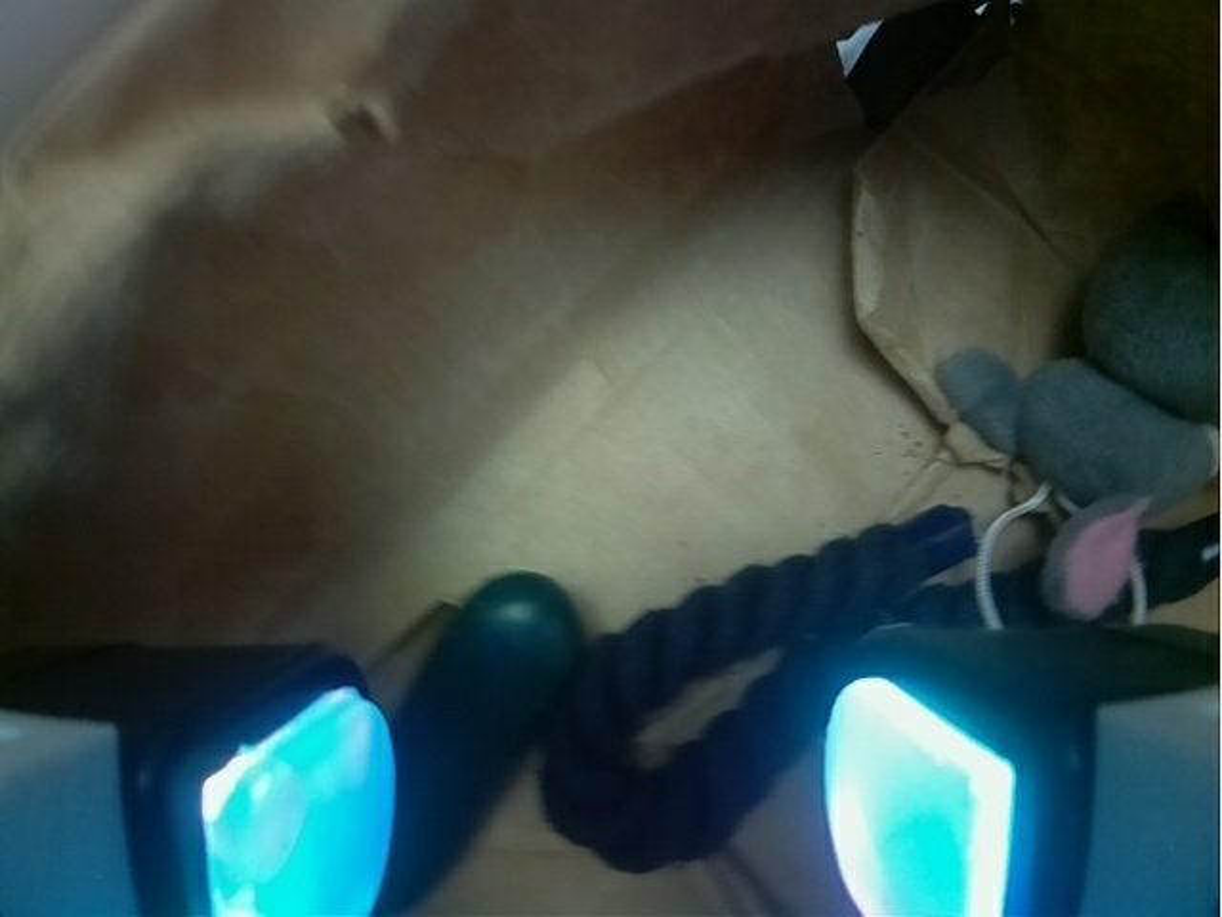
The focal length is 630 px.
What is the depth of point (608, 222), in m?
0.144
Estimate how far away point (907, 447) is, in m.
0.142
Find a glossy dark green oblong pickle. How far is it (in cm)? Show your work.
Location: (499, 673)
Edges: (401, 707), (512, 775)
Size in the image = √((512 − 401)² + (775 − 707)²) = 130 px
Real size ≈ 2.6 cm
Depth = focal length × real size ÷ size in the image = 630 × 2.6 ÷ 130 = 12.6 cm
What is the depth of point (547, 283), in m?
0.143
